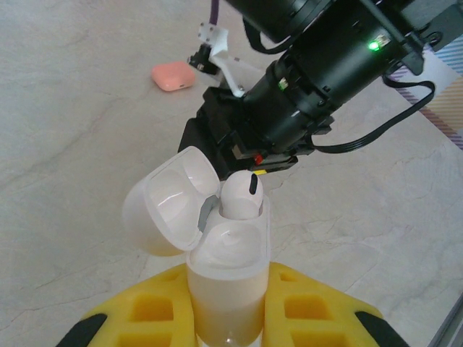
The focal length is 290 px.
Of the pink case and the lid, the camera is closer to the lid.
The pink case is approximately 6.0 cm in width.
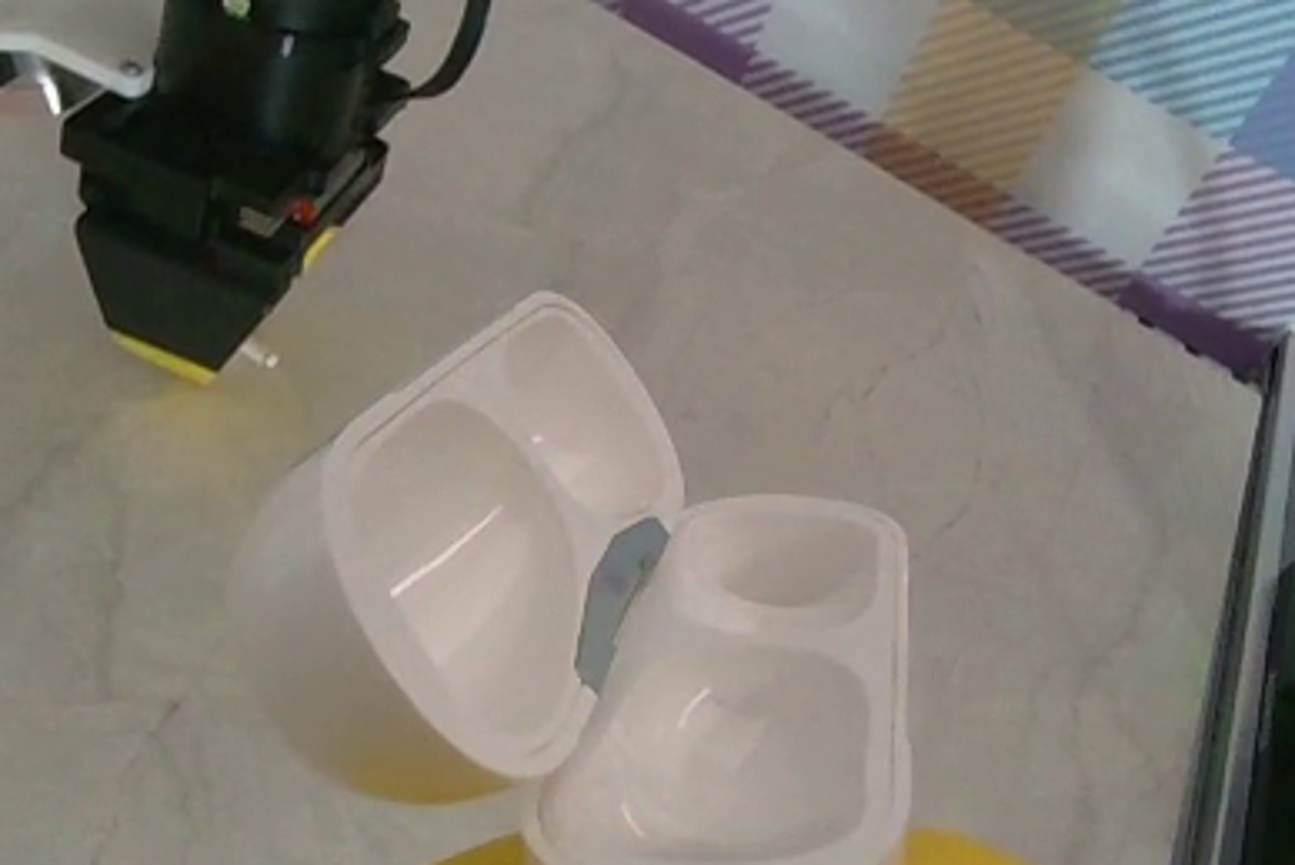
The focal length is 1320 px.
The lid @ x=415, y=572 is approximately 2.2 cm in width.
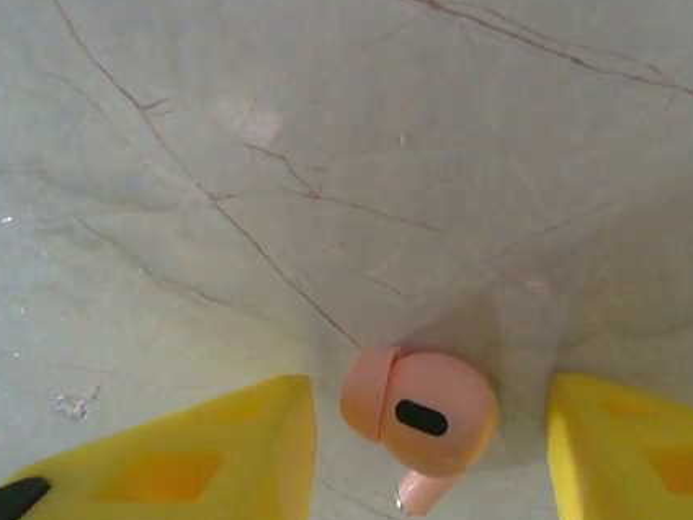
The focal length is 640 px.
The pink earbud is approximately 1.6 cm in width.
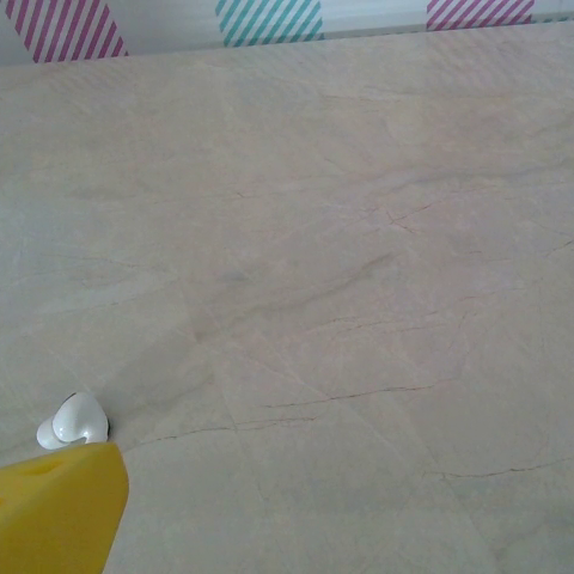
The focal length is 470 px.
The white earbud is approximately 1.5 cm in width.
